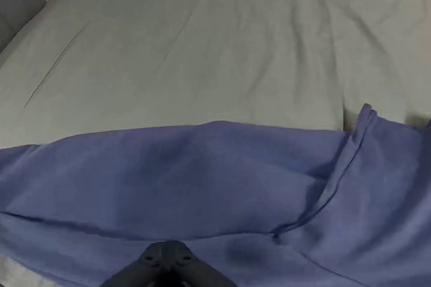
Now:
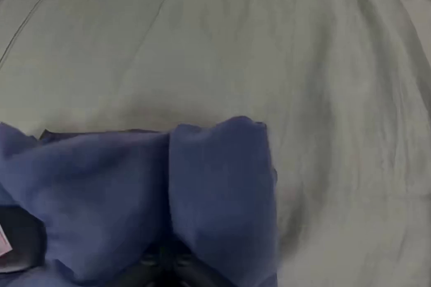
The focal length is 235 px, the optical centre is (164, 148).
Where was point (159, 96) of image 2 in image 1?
[161, 107]
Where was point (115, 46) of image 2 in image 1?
[136, 77]
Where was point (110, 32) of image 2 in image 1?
[134, 68]
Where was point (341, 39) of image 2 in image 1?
[274, 75]
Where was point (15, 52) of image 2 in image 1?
[58, 72]
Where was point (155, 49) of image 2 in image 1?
[161, 81]
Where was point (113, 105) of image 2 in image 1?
[134, 111]
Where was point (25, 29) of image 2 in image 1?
[66, 56]
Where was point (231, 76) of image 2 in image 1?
[202, 98]
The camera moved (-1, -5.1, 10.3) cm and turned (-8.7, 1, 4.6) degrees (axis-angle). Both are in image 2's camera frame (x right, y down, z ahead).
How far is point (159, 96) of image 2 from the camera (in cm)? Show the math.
Same point in image 1: (161, 107)
Lens distortion: small
With the camera's turn undone = (161, 107) rotated by (8.7, -1, -4.6) degrees = (152, 70)
Parallax in y = 70 − 96 = -26 px
Pixels from centre = 70 − 148 = -78 px
Depth = (focal length × move down − pixels from centre × move ahead) / parallax = (235 × (-5.1) − (-78) × 10.3) / (-26) = (-1198.5 − (-803.4)) / (-26) = -395.1 / (-26) = 15.2 cm
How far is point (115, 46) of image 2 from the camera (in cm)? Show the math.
Same point in image 1: (136, 77)
Lens distortion: too large to triangulate
Estimated depth ≈ 18.8 cm
